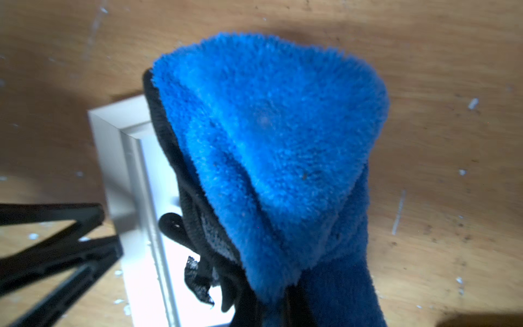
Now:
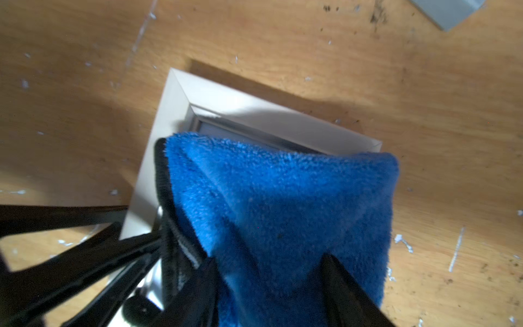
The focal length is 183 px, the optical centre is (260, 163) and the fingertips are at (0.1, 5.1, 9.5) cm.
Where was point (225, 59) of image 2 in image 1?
[170, 44]
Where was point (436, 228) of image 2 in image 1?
[377, 192]
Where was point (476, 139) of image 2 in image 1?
[413, 101]
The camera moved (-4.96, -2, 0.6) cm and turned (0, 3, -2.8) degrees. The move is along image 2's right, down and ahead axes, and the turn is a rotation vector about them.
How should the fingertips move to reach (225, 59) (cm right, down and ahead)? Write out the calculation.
Same point in image 1: (170, 44)
Lens distortion: small
Corrected for the turn = (170, 44) rotated by (0, -3, 2.8) degrees = (164, 36)
Shift in x = 164 - 225 = -61 px
Pixels from centre = 164 - 260 = -96 px
Depth = (focal length · move right - pixels from centre · move ahead) / shift = (183 · (-4.96) - (-96) · 0.6) / (-61) = (-907.68 - (-57.6)) / (-61) = -850.08 / (-61) = 13.9 cm
Right of the camera ≈ -2.7 cm
Down from the camera ≈ -7.3 cm
Offset = (right, down, depth) - fingertips = (-2.7, -7.3, 13.9) - (0.1, 5.1, 9.5) = (-2.8, -12.4, 4.4) cm
Between the fingers? no
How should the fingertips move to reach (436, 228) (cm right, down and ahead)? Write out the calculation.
Same point in image 1: (377, 192)
Lens distortion: small
Corrected for the turn = (377, 192) rotated by (0, -3, 2.8) degrees = (362, 196)
Shift in x = 362 - 436 = -74 px
Pixels from centre = 362 - 260 = 102 px
Depth = (focal length · move right - pixels from centre · move ahead) / shift = (183 · (-4.96) - 102 · 0.6) / (-74) = (-907.68 - 61.2) / (-74) = -968.88 / (-74) = 13.1 cm
Right of the camera ≈ 12.6 cm
Down from the camera ≈ 4.4 cm
Offset = (right, down, depth) - fingertips = (12.6, 4.4, 13.1) - (0.1, 5.1, 9.5) = (12.5, -0.7, 3.6) cm
Between the fingers? no
